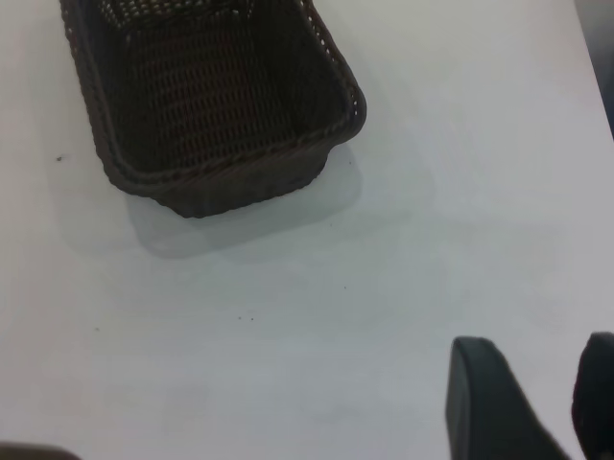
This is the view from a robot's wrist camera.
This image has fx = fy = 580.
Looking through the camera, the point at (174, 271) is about 47.7 cm away.
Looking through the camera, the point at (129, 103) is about 51.2 cm away.
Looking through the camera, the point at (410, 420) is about 42.2 cm away.
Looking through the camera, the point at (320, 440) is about 41.3 cm away.
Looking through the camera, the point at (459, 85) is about 59.7 cm away.
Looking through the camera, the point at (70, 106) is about 56.1 cm away.
